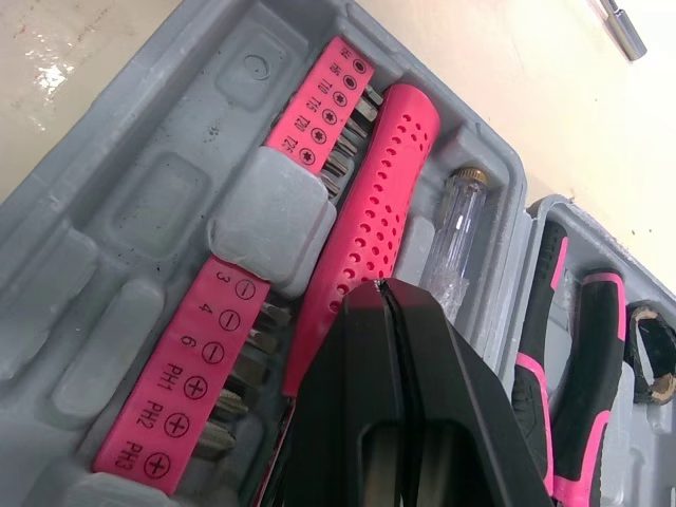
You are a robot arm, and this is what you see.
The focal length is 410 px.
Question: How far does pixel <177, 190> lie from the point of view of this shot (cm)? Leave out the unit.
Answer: 9.4

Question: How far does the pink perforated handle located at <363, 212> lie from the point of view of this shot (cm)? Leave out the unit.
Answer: 11.1

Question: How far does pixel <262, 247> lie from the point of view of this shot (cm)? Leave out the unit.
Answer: 9.2

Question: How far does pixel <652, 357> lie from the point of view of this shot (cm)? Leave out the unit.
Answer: 17.1

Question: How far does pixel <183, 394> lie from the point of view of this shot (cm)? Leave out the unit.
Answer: 8.2

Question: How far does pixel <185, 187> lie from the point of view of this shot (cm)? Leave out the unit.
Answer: 9.5

